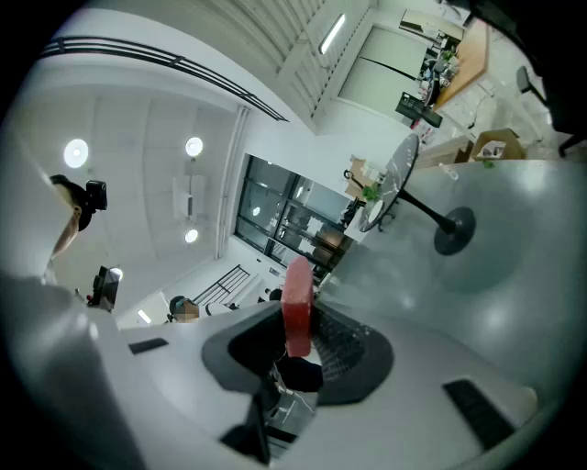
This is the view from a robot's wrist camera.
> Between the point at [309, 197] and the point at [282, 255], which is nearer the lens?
the point at [309, 197]
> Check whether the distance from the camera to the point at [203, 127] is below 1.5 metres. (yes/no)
no
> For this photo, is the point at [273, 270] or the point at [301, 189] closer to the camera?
the point at [301, 189]
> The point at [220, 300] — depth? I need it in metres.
roughly 4.52 metres
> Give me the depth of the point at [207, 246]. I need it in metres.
roughly 5.95 metres
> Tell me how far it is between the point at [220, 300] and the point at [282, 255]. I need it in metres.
roughly 2.97 metres
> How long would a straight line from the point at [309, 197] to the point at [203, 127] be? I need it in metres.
roughly 4.12 metres
